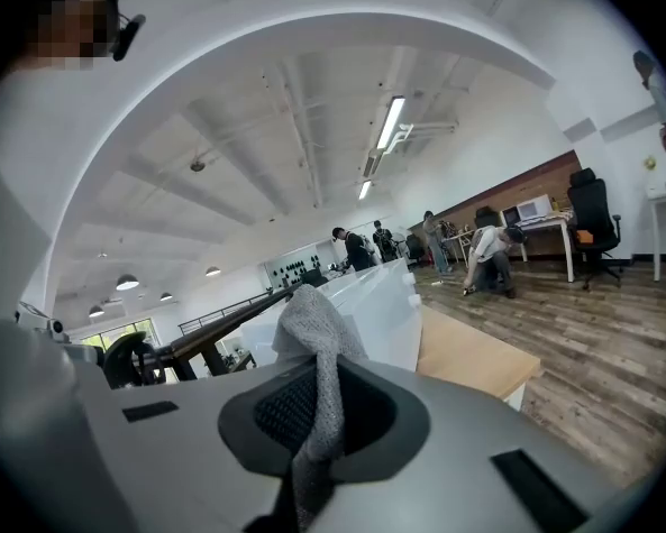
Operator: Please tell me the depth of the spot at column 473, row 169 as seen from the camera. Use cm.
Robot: Roughly 235.8cm.
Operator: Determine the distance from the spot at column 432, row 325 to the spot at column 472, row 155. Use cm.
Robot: 351.4cm or so.
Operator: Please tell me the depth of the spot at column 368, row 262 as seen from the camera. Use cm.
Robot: Looks like 315.4cm.
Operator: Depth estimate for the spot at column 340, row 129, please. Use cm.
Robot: 271.0cm or so.
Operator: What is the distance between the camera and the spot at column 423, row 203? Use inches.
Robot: Roughly 166.6in from the viewpoint.
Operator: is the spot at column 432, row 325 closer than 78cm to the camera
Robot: yes
